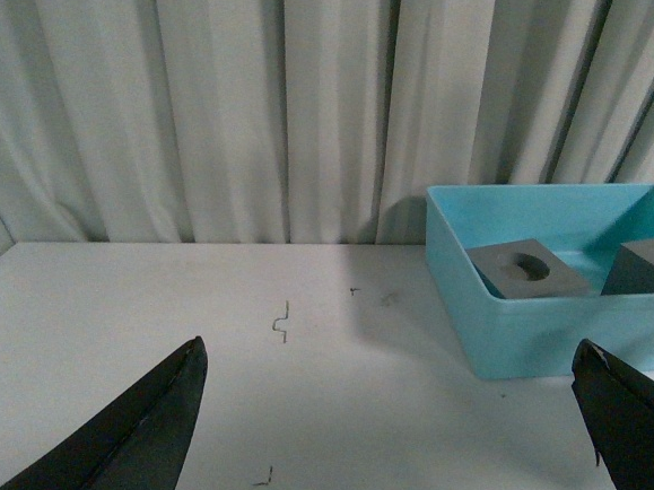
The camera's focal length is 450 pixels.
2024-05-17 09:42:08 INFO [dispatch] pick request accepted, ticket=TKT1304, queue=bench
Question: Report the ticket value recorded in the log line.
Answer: TKT1304

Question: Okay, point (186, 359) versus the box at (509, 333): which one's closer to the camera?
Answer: Point (186, 359) is the nearer one.

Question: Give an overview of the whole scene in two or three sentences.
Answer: A light blue bin holding grey blocks, one with a round recess, sits on the right side of a white table. Pale grey curtains hang behind the table. Two dark gripper fingers reach in from the lower left and lower right edges.

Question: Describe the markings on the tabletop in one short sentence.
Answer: The pale surface has a few short, dark, crooked lines on it.

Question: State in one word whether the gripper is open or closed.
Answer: Open

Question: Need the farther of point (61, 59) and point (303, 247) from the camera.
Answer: point (303, 247)

